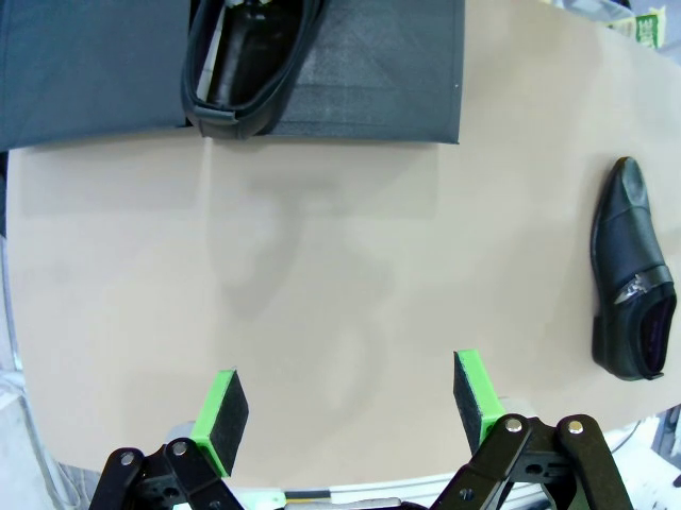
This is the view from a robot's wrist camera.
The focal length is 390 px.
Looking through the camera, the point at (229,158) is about 0.348m away.
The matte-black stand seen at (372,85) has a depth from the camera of 0.288m.
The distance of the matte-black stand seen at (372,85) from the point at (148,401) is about 0.383m.
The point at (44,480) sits 1.162m from the camera.
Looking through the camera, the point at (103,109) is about 0.266m away.
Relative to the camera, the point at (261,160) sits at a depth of 0.352m.
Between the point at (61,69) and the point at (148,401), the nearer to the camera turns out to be the point at (61,69).
